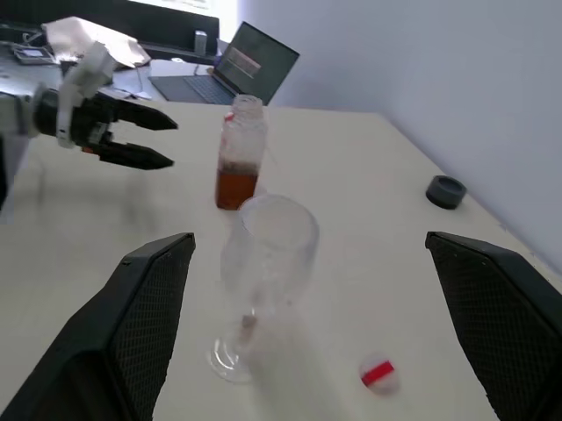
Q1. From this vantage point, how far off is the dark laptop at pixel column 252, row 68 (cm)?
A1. 116.1 centimeters, roughly.

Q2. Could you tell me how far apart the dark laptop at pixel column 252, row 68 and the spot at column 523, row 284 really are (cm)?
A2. Around 121.1 centimeters, point to point.

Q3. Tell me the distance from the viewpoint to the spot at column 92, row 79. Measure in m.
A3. Roughly 0.332 meters from the viewpoint.

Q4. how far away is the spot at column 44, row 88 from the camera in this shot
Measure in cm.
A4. Roughly 35.5 centimeters.

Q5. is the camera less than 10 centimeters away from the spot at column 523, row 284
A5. Yep

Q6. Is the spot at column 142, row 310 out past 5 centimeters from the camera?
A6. Yep

